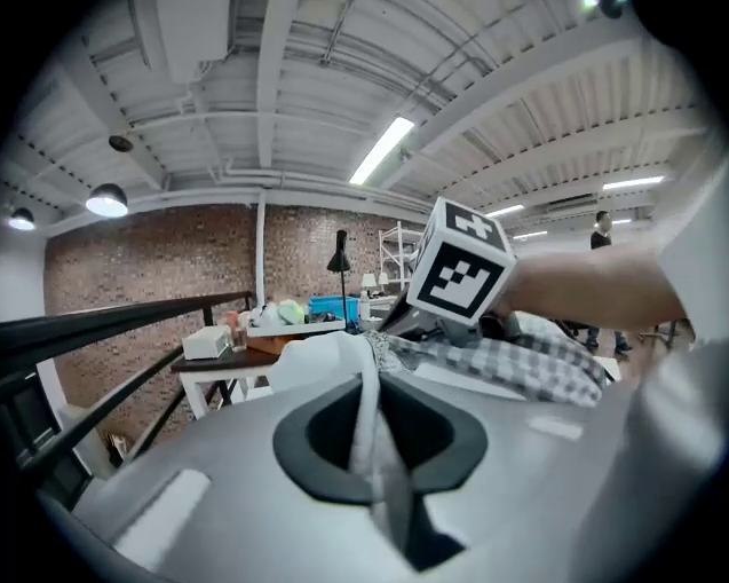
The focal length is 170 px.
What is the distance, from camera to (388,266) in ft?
11.055

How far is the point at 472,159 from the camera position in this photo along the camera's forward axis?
2187 millimetres

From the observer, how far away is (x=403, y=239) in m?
3.385

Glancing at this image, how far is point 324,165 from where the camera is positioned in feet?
7.957

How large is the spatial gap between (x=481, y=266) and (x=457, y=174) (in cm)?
300.7

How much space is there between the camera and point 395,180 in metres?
2.477

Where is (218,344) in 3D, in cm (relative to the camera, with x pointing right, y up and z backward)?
(-57.5, -20.9, -55.4)

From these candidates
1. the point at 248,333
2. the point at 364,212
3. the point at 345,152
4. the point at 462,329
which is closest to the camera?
the point at 462,329

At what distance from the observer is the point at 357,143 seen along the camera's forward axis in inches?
78.44

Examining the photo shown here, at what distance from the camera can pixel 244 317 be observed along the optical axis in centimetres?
78.5

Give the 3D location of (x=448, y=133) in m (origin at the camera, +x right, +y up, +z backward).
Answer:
(0.925, 1.769, -1.404)

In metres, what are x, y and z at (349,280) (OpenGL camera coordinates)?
(-0.265, 0.204, -3.070)

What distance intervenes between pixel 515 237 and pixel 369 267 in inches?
192.40

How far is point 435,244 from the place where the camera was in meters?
0.109

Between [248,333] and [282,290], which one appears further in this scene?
[282,290]

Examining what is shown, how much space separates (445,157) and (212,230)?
12.681ft

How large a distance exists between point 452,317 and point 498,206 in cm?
534.4

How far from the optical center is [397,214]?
3472mm

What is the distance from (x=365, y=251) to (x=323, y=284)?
3.320ft

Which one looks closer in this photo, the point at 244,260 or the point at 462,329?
the point at 462,329

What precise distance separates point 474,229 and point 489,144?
3250 millimetres

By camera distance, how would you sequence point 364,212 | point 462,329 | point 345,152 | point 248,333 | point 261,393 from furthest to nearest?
point 364,212, point 345,152, point 248,333, point 261,393, point 462,329
